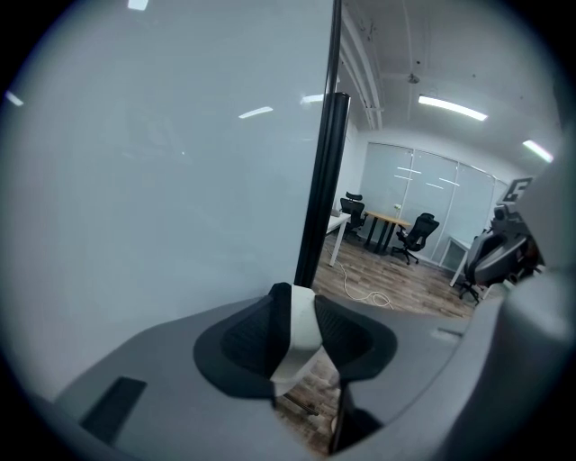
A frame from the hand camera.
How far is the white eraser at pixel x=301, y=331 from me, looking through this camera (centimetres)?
8.5 centimetres

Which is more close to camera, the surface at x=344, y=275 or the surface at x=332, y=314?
The surface at x=332, y=314

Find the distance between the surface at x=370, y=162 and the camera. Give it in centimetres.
286.1 centimetres

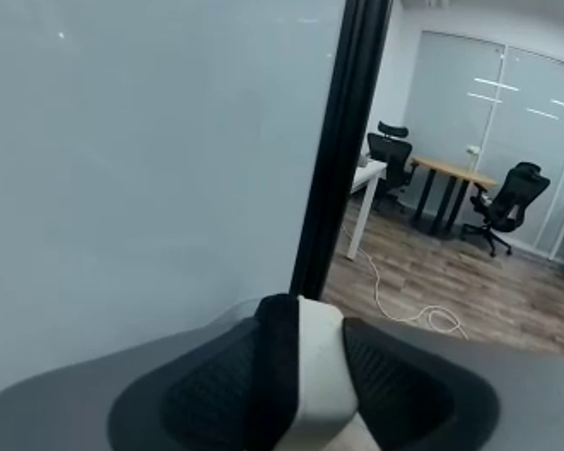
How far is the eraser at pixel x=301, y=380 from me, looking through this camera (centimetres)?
8.9 centimetres

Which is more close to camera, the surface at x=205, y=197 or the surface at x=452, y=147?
The surface at x=205, y=197

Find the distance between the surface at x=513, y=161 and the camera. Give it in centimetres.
251.1 centimetres

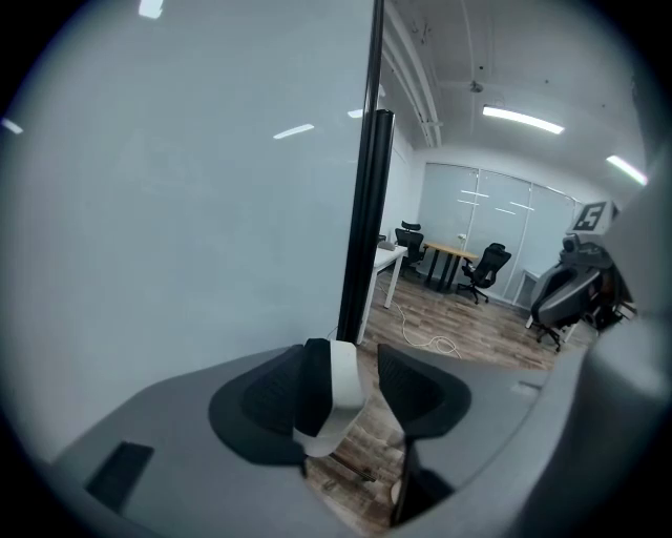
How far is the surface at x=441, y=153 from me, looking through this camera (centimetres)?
251.6 centimetres

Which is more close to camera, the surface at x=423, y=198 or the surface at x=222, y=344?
The surface at x=222, y=344

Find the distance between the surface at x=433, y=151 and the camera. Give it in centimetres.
259.2 centimetres

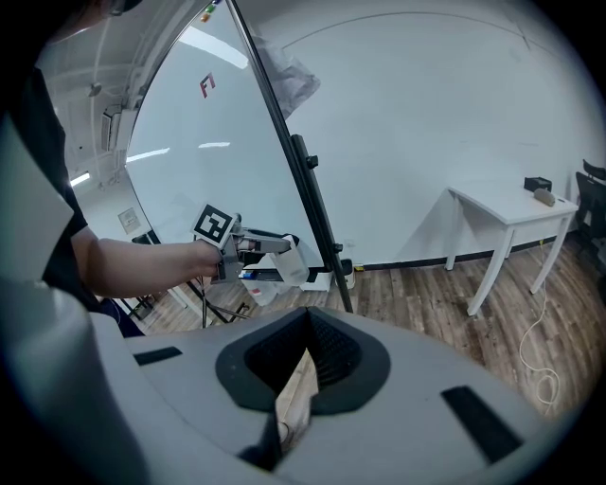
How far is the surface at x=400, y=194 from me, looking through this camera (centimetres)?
98.0 centimetres

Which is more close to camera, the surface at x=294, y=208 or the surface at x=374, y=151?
The surface at x=294, y=208

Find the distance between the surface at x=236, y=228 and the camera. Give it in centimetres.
25.7 centimetres

